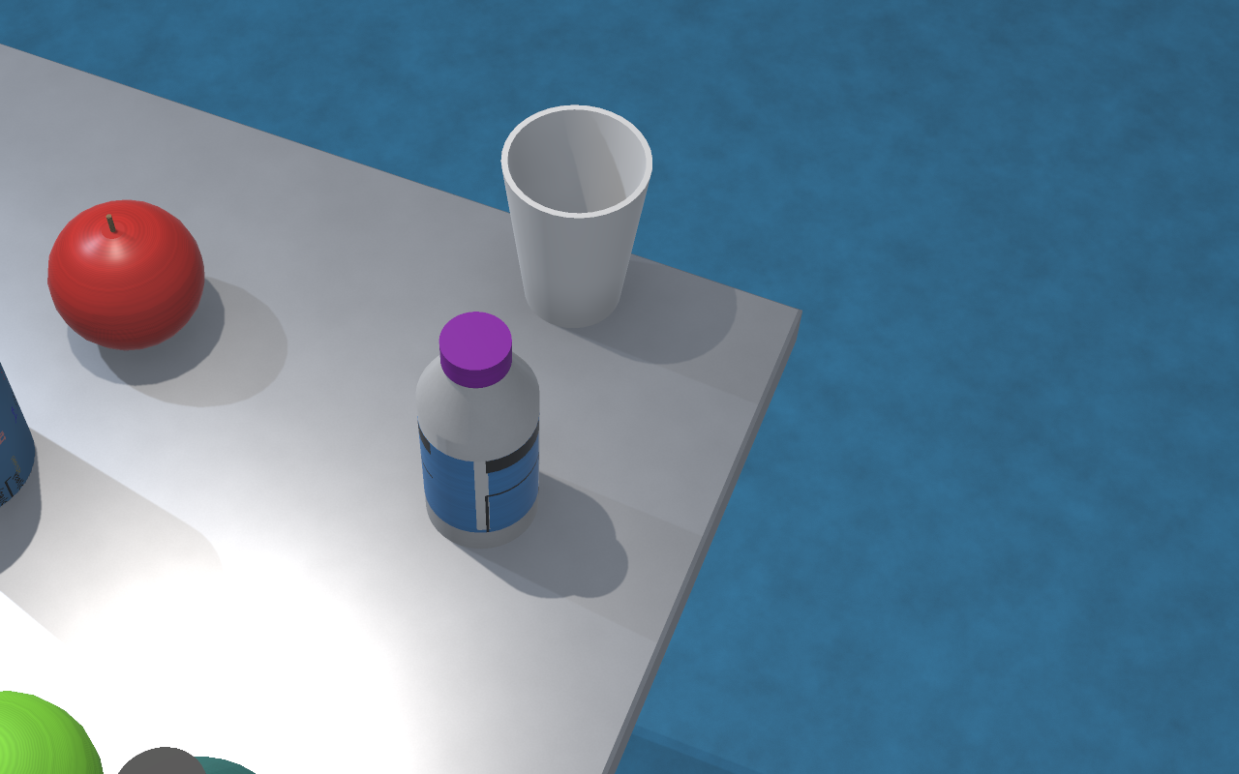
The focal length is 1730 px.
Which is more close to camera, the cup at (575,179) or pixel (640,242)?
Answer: Pretty sure it's the cup at (575,179).
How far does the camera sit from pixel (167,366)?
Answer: About 33.5 in from the camera.
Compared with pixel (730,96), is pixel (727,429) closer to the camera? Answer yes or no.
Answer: yes
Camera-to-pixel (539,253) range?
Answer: The depth is 32.4 in.
